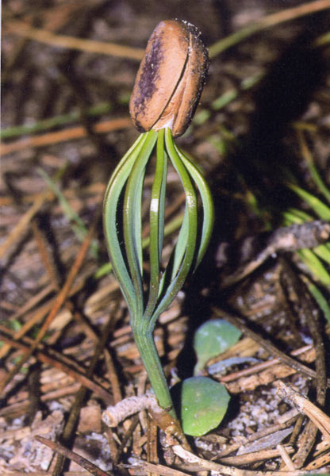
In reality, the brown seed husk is 0.9 cm wide.
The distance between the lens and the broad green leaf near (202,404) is 11.1 cm.
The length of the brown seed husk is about 1.5 cm.
